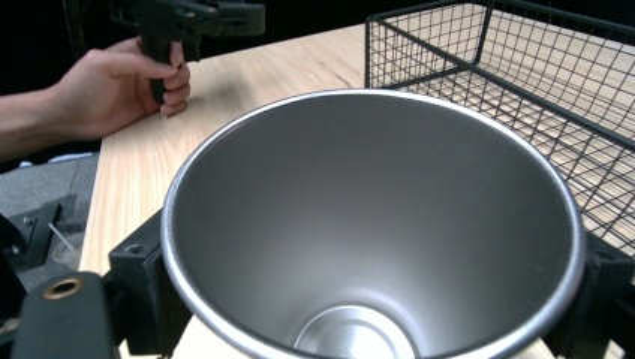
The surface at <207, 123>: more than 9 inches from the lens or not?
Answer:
Yep
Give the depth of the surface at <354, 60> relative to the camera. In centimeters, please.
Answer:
42.2 centimeters
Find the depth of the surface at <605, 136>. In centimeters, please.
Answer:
13.7 centimeters
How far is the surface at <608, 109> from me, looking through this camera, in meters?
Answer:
0.280 meters
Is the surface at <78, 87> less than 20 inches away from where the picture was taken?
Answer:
Yep
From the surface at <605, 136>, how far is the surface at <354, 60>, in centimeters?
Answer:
32.5 centimeters
